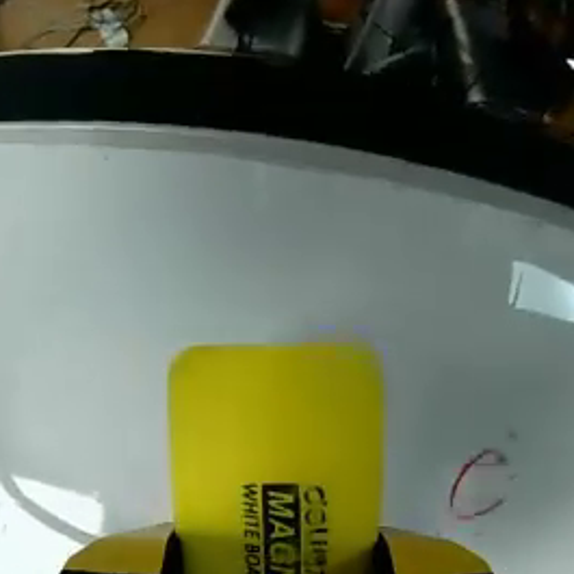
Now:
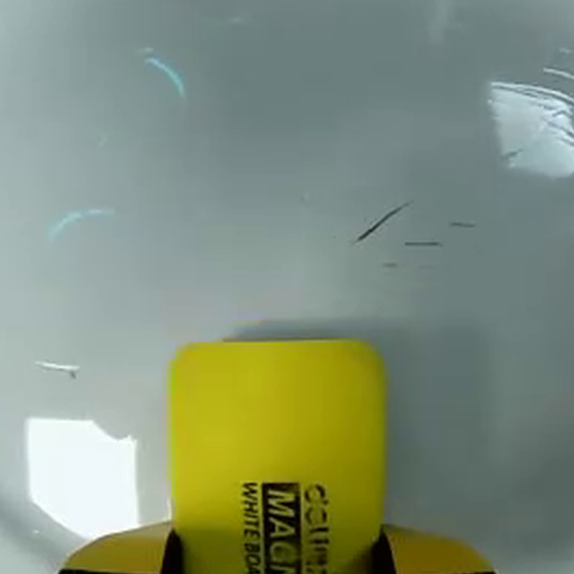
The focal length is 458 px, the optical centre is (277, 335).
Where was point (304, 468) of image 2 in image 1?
moved
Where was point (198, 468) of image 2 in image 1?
moved
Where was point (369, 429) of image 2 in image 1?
moved
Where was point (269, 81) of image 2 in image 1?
out of view
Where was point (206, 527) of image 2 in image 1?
moved
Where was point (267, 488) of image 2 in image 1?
moved
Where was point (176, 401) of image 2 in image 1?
moved
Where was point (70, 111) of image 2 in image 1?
out of view
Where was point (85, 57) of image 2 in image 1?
out of view
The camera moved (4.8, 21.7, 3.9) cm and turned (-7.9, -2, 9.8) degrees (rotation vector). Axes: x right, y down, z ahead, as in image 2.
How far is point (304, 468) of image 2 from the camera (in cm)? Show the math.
Same point in image 1: it moved, so can't triangulate
Depth ≈ 9.2 cm
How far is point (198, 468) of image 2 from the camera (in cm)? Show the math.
Same point in image 1: it moved, so can't triangulate
Depth ≈ 9.2 cm
